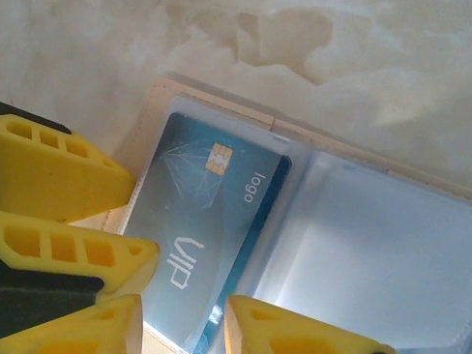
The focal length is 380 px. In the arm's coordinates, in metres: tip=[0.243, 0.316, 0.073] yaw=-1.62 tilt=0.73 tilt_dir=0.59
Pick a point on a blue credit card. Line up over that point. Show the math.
Blue credit card: pixel (213, 183)
Going straight down, the gripper lands at: (252, 279)
Gap right in the picture ≈ -0.014 m
Gap up in the picture ≈ 0.036 m
Picture right, in the arm's axes = (cos(yaw), sin(yaw)) = (cos(-1.62), sin(-1.62)) = (-0.049, -0.999)
Picture up, in the arm's axes = (-sin(yaw), cos(yaw)) = (0.999, -0.049)
Move = gap right × picture right + gap up × picture up = -0.014 × (-0.049, -0.999) + 0.036 × (0.999, -0.049) = (0.037, 0.012) m
Goal = tip + move = (0.243, 0.316) + (0.037, 0.012) = (0.280, 0.328) m
Length of the move = √(0.037² + 0.012²) = 0.039 m
Lined up before the move (within 0.02 m)? 0.039 ≥ 0.02, so no
